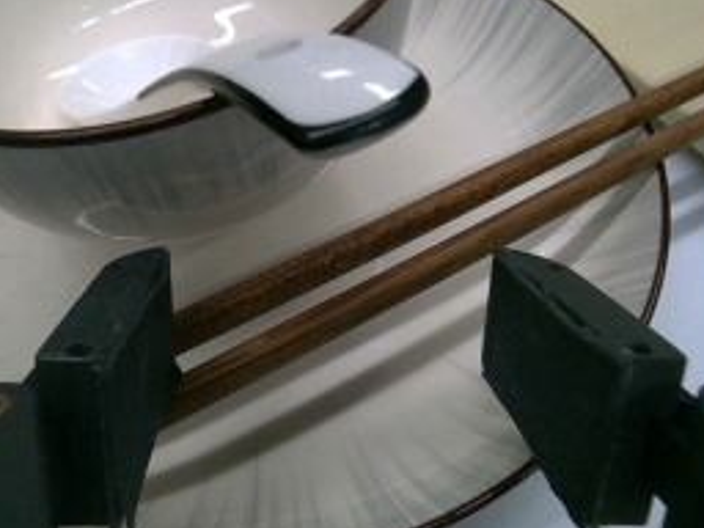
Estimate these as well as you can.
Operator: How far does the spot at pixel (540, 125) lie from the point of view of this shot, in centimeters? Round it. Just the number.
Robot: 16
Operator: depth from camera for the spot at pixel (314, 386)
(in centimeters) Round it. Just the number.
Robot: 13
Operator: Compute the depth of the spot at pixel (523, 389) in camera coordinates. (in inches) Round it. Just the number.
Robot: 3
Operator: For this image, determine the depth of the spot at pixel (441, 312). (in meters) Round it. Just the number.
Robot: 0.14
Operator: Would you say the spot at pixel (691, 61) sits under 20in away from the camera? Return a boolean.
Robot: True
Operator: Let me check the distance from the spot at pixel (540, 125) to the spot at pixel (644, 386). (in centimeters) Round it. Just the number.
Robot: 11
